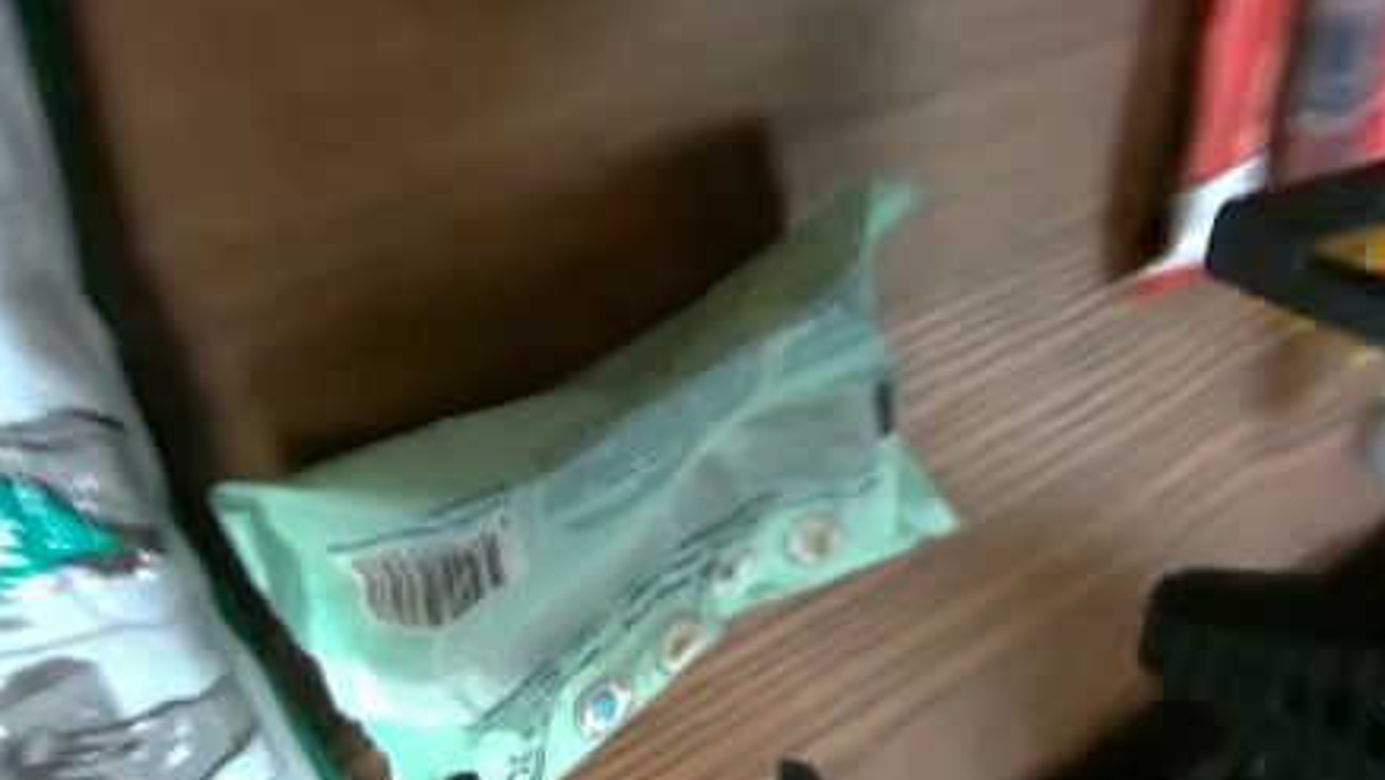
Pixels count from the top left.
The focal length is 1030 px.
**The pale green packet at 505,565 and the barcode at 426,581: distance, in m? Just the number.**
0.012

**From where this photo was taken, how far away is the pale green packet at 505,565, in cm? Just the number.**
15.3

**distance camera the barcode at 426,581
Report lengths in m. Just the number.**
0.147

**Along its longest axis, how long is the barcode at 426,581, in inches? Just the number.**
0.8

